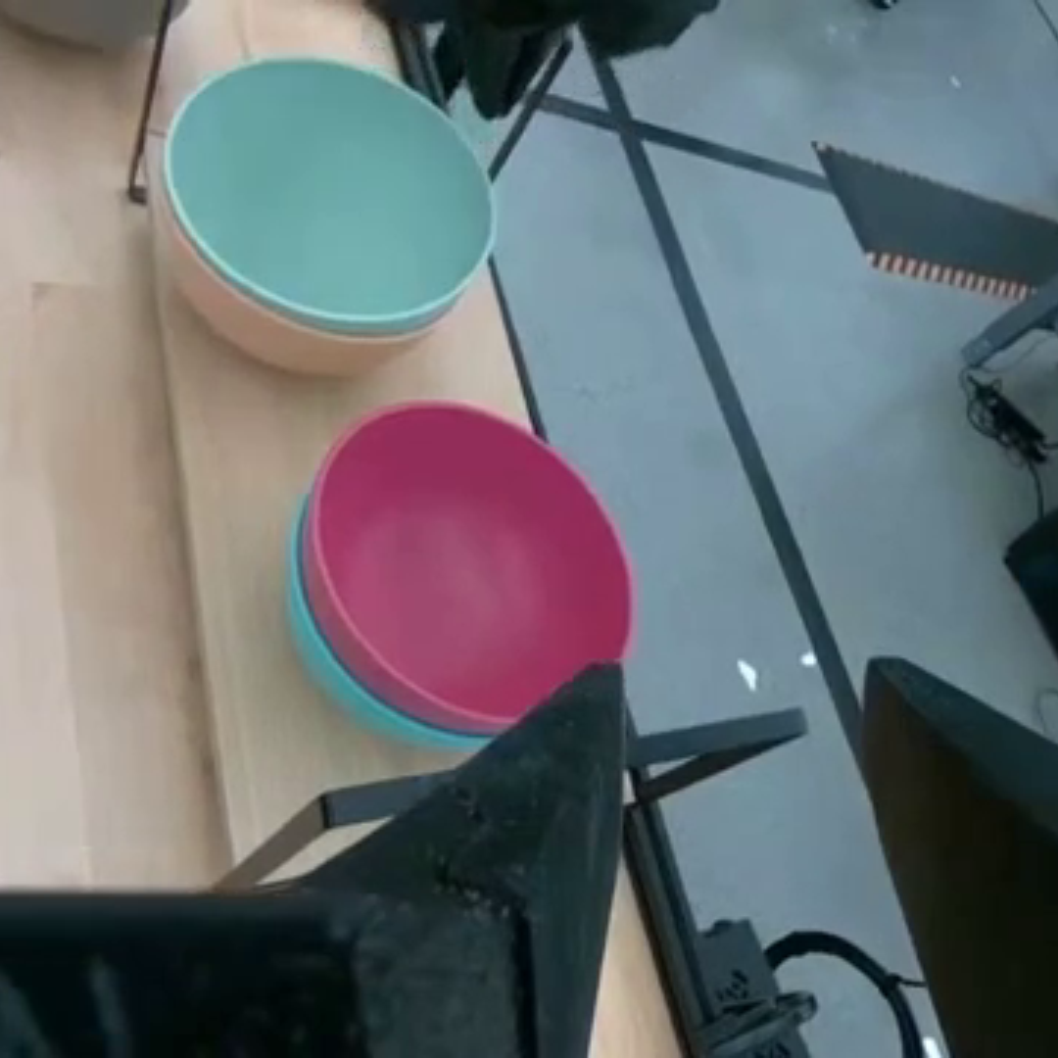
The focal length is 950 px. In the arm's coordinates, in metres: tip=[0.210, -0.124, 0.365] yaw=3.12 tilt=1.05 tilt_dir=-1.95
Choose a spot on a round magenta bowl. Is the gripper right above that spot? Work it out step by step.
Round magenta bowl: pixel (462, 553)
Going straight down, the gripper lands at: (177, 1020)
Error right in the picture: about 0.062 m
Error up in the picture: about 0.193 m
Picture right, in the arm's axes = (cos(yaw), sin(yaw)) = (cos(3.12), sin(3.12)) = (-1.000, 0.022)
Picture up, in the arm's axes = (-sin(yaw), cos(yaw)) = (-0.022, -1.000)
Move = error right * picture right + error up * picture up = 0.062 * (-1.000, 0.022) + 0.193 * (-0.022, -1.000) = (-0.066, -0.192) m
Target = tip + move = (0.210, -0.124) + (-0.066, -0.192) = (0.144, -0.316) m
Length of the move = sqrt((-0.066)^2 + (-0.192)^2) = 0.203 m
Lined up (within 0.02 m)? 0.203 >= 0.02, so no
